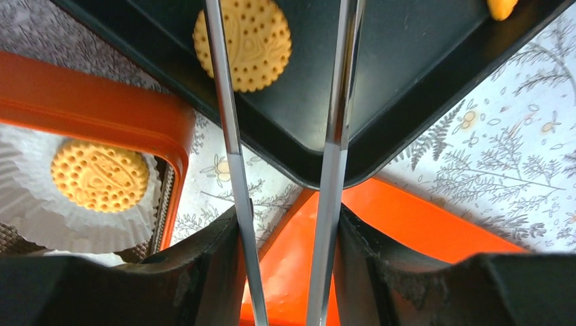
### Sideways move to line up with the round cookie seen at (100, 173), please.
Left: 10.4 centimetres.

### Sideways move to line up with the black tray seen at (435, 44), please.
Right: 8.8 centimetres.

### How far away does the round cookie seen at (100, 173) sit from the point where this was shot?
16.1 centimetres.

### Distance the end effector must still advance to come level with the black tray seen at (435, 44)?
8.8 centimetres.

